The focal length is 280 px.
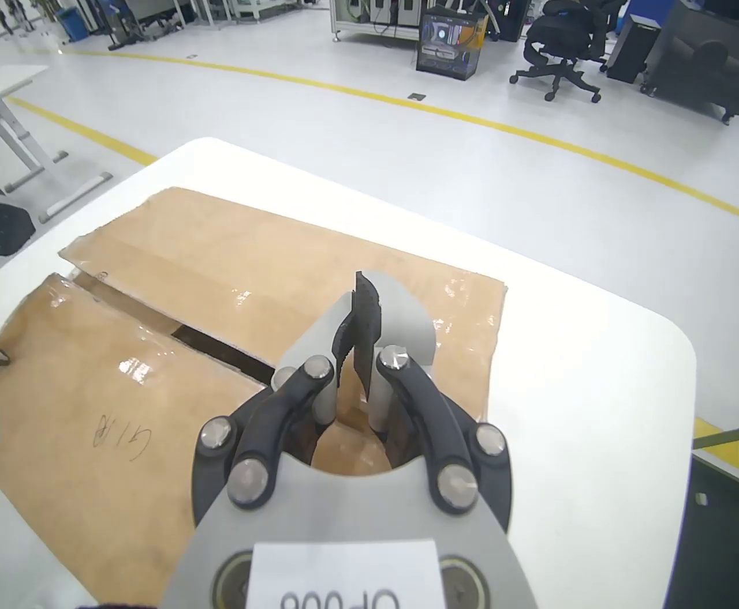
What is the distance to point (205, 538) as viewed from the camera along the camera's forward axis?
0.049 meters

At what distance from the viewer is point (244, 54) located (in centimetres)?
278.3

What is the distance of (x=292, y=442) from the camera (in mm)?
74

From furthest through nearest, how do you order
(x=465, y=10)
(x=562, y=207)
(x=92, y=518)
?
(x=465, y=10) → (x=562, y=207) → (x=92, y=518)

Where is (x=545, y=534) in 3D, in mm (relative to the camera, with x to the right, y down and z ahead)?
(174, 215, 228)

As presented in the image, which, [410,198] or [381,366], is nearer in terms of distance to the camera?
[381,366]

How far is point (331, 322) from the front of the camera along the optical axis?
11.0cm

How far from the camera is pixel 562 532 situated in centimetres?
22.6

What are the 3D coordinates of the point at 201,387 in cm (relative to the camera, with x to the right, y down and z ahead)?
(-8.2, 4.9, 14.8)

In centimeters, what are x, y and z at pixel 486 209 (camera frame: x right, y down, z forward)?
(65.3, -43.2, 133.5)

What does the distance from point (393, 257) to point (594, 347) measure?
301 millimetres

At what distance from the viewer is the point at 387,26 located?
2.497 metres

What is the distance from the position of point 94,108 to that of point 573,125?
13.146 ft

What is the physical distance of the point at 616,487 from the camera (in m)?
0.237

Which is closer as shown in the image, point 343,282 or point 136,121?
point 343,282

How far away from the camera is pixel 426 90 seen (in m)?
2.073

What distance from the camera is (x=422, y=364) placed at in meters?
0.096

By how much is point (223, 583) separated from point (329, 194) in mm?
515

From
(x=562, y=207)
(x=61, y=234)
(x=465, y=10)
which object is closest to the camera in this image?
(x=61, y=234)

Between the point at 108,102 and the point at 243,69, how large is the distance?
1290 mm

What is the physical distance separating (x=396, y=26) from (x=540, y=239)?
105.14 inches

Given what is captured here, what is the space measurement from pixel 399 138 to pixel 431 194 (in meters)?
0.581
